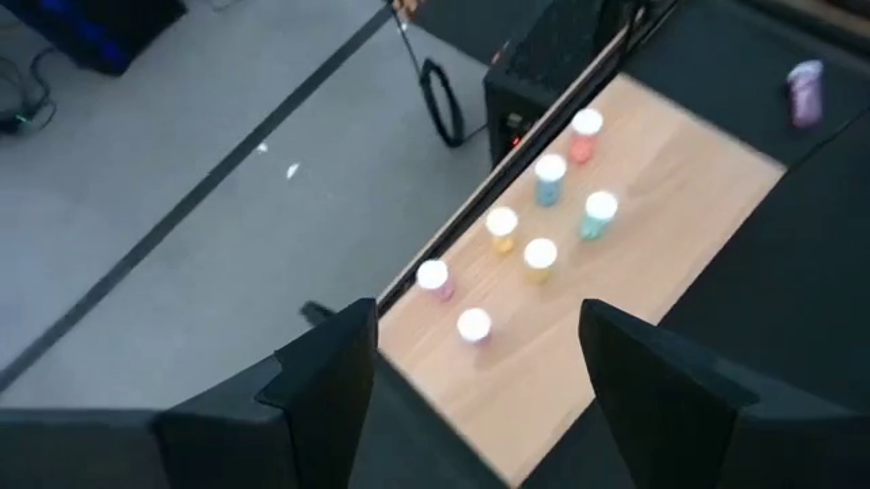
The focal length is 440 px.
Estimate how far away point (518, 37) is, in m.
0.943
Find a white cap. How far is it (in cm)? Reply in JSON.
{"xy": [476, 323], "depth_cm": 36.9}
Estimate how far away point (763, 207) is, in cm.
46.8
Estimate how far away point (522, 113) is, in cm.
94.9
